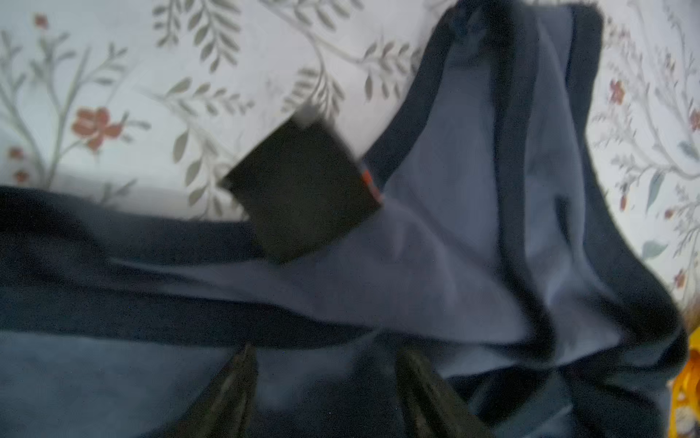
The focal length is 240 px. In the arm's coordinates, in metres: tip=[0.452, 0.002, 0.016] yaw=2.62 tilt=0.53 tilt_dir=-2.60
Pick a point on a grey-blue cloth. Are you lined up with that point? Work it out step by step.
Grey-blue cloth: at (489, 271)
Where the gripper would land: (331, 347)
Gap right in the picture ≈ 0.073 m
Gap up in the picture ≈ 0.027 m
Picture right, in the arm's axes = (cos(yaw), sin(yaw)) = (cos(2.62), sin(2.62)) = (-0.867, 0.498)
Picture up, in the arm's axes = (-sin(yaw), cos(yaw)) = (-0.498, -0.867)
Move = gap right · picture right + gap up · picture up = 0.073 · (-0.867, 0.498) + 0.027 · (-0.498, -0.867) = (-0.077, 0.013) m
Goal = tip + move = (0.452, 0.002) + (-0.077, 0.013) = (0.375, 0.015) m
Distance to move = √((-0.077)² + 0.013²) = 0.078 m
Lined up (within 0.02 m)? 0.078 ≥ 0.02, so no
